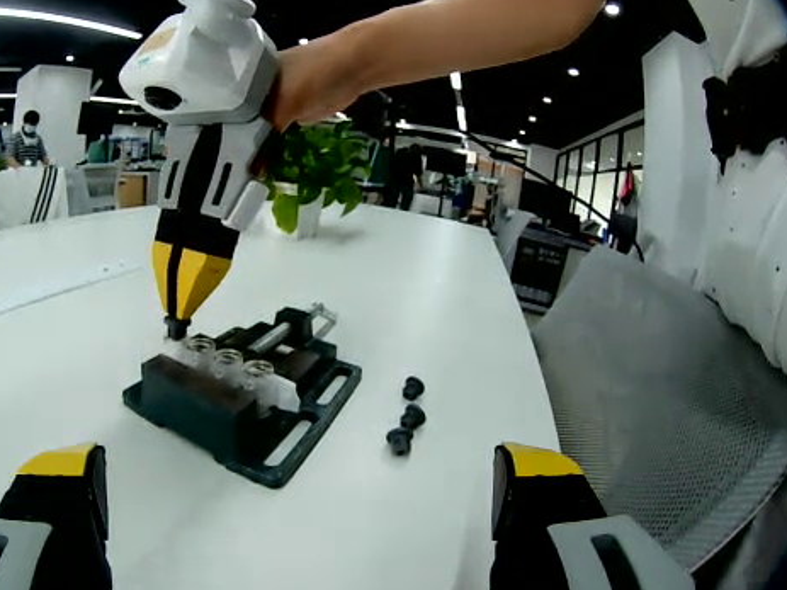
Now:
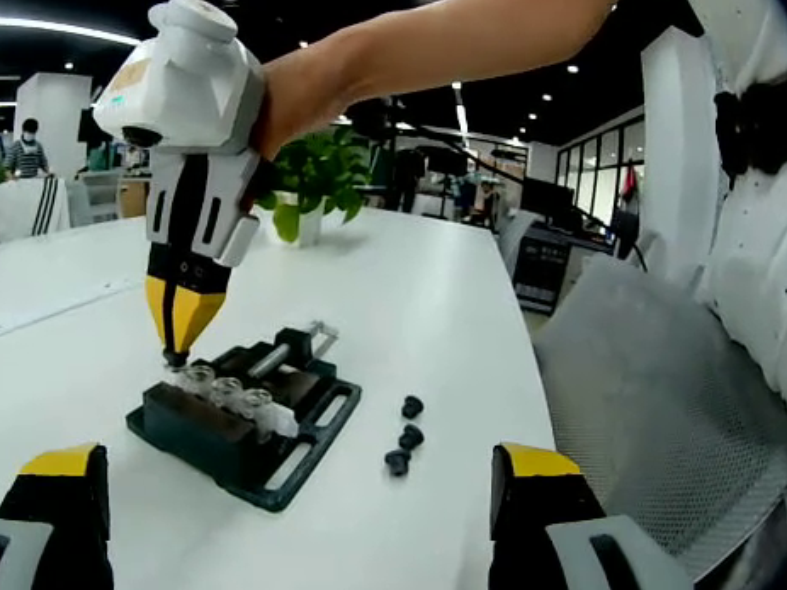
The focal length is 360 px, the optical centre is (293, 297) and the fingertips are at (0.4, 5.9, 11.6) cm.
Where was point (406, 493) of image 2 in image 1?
[408, 472]
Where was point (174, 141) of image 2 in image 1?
[191, 106]
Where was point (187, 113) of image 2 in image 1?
[207, 75]
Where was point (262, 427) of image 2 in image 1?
[263, 400]
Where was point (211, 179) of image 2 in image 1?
[224, 145]
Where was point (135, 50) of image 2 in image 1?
[162, 23]
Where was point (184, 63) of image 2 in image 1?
[208, 31]
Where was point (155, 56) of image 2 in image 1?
[182, 25]
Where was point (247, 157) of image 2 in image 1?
[259, 124]
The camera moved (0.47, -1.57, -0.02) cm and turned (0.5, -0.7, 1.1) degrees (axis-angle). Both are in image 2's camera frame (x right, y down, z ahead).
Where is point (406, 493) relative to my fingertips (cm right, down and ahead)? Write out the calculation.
Match in image 1: (408, 472)
Lens distortion: too large to triangulate
Depth ≈ 20.2 cm
Right of the camera ≈ 7.4 cm
Down from the camera ≈ 12.8 cm
Offset = (right, down, depth) - fingertips = (7.4, 12.8, 20.2) - (0.4, 5.9, 11.6) = (7.0, 6.9, 8.6) cm
Between the fingers? no
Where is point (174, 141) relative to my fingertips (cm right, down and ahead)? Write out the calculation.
Match in image 1: (191, 106)
Lens distortion: too large to triangulate
Depth ≈ 16.9 cm
Right of the camera ≈ -6.2 cm
Down from the camera ≈ -8.2 cm
Offset = (right, down, depth) - fingertips = (-6.2, -8.2, 16.9) - (0.4, 5.9, 11.6) = (-6.6, -14.1, 5.3) cm
Between the fingers? no
